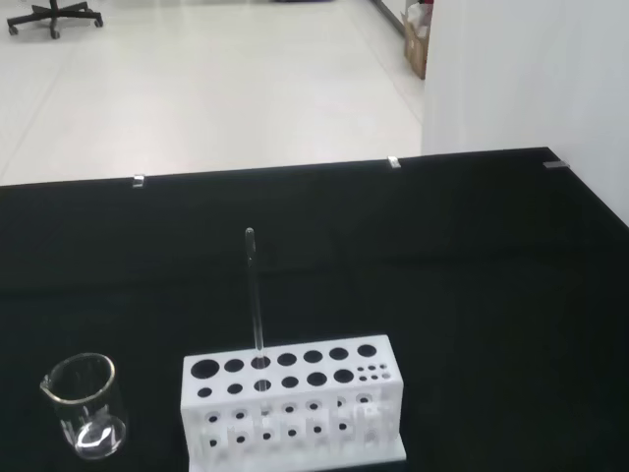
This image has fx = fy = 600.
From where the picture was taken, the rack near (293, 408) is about 0.65 metres away.
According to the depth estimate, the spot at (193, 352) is 0.78 metres from the camera.
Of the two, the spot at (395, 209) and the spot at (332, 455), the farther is the spot at (395, 209).
